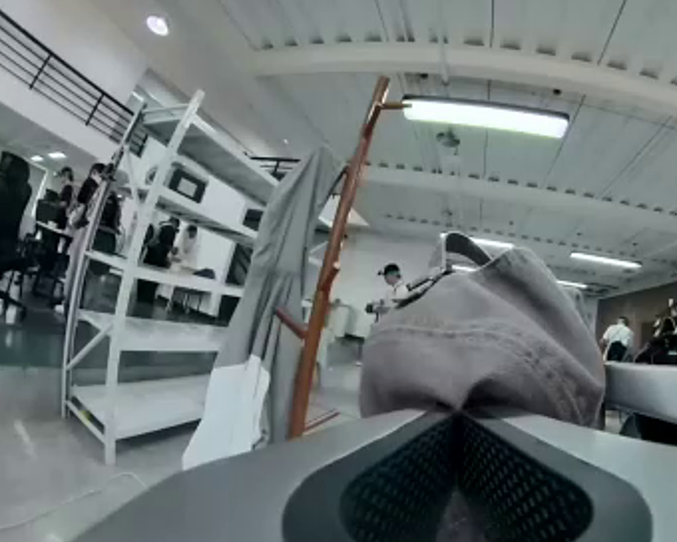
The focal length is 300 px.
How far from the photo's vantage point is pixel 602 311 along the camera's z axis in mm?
5016

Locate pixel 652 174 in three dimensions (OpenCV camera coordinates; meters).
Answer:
(2.986, -0.973, 1.793)

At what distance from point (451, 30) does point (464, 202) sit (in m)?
2.746

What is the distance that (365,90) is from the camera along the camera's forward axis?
8.126 feet

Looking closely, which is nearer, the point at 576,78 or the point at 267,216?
the point at 267,216

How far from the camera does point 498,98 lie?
194.0 cm

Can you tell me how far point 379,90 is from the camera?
73.6 centimetres

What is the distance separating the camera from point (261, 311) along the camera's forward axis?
0.658 meters

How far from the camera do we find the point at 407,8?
1.495m

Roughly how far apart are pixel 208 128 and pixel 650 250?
602.4 cm

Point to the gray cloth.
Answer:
(482, 337)

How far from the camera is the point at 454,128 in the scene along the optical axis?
2.551m

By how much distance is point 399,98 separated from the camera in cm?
243.1

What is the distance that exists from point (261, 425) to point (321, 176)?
0.548 metres

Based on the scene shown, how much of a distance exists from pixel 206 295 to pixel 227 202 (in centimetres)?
154.5

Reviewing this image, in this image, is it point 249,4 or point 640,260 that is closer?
point 249,4

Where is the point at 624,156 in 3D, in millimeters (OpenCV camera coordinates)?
(2531, -1085, 1804)

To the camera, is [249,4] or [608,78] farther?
[249,4]
